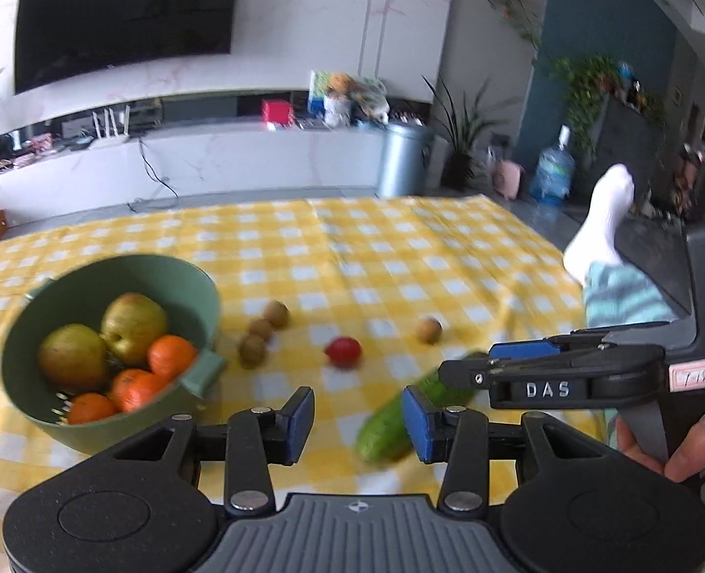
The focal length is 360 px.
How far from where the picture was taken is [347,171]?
1866 millimetres

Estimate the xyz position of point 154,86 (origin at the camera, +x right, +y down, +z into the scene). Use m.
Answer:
(-1.018, -1.047, 1.471)

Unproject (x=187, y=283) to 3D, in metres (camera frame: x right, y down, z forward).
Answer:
(-0.149, -0.004, 0.306)

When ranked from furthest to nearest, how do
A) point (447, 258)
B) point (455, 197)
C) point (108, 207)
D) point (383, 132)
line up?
point (455, 197)
point (383, 132)
point (108, 207)
point (447, 258)

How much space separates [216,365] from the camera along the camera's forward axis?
21.3 centimetres

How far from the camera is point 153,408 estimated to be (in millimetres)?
186

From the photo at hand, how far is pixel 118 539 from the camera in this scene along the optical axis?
39 millimetres

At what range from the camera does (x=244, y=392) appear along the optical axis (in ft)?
0.97

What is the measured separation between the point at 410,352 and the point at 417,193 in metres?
1.54

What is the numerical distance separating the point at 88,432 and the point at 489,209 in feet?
2.54

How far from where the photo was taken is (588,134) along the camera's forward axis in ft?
7.29

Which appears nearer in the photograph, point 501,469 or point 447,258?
point 501,469

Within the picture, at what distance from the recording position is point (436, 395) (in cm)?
27.4

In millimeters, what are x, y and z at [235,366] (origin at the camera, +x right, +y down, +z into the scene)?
(-108, 73, 319)

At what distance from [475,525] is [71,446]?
0.25 m

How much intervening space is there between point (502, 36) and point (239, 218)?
233.2cm

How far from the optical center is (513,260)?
0.56m

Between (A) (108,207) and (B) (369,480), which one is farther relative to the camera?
(A) (108,207)

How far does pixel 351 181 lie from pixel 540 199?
57.44 inches

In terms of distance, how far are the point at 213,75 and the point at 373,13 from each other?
0.92 meters

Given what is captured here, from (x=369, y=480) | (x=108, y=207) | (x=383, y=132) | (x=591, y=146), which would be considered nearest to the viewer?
(x=369, y=480)

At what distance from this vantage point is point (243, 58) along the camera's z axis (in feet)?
5.11
